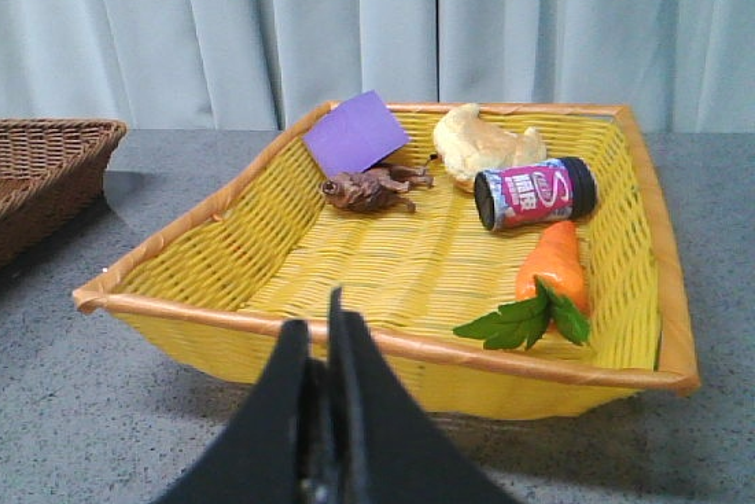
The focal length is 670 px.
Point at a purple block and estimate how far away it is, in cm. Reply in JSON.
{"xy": [356, 132], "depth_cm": 58.7}
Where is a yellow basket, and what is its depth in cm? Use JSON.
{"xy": [412, 268], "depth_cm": 49.0}
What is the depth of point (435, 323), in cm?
42.3
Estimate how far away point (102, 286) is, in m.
0.363
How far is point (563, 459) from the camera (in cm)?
33.2
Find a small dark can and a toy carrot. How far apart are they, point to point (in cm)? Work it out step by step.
Small dark can: at (534, 195), depth ≈ 50.6 cm
Toy carrot: at (549, 273), depth ≈ 38.5 cm
Offset across the image ≈ 5.3 cm
Depth offset = 50.6 − 38.5 = 12.1 cm
Distance = √(offset across the image² + depth offset²) = √(5.3² + 12.1²) = 13.2 cm
